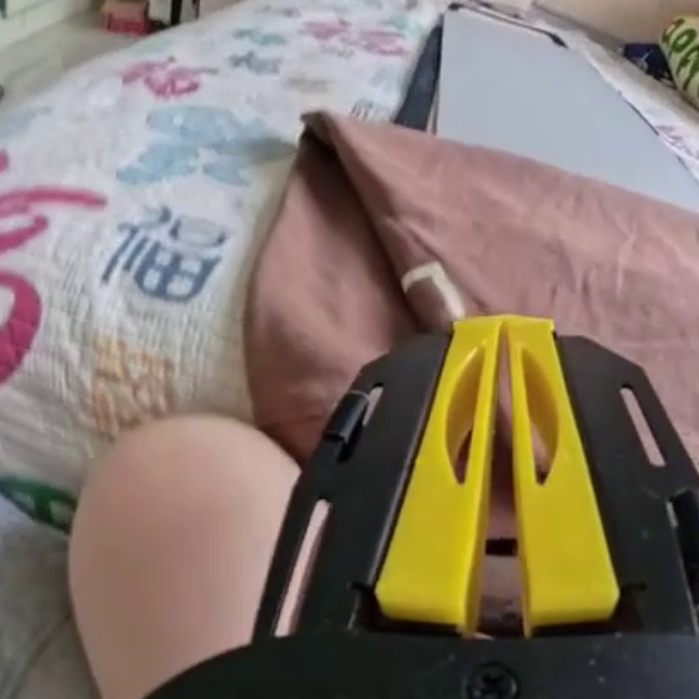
Looking at this photo, is the surface at column 530, row 202 farther from the camera than the surface at column 76, row 216? Format: JSON
Answer: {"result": true}
Find out if the surface at column 385, row 74 is farther than 0.5m from the camera
Format: JSON
Answer: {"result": true}
Let me know the depth of the surface at column 276, row 182. Report lengths in metres. Format: JSON
Answer: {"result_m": 0.603}
With the surface at column 679, row 245 as zero, what's the depth of the surface at column 566, row 77, in metres? Format: JSON
Answer: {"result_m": 0.715}
Depth estimate for the surface at column 691, row 17, please. Report lengths in metres. Format: JSON
Answer: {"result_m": 1.954}
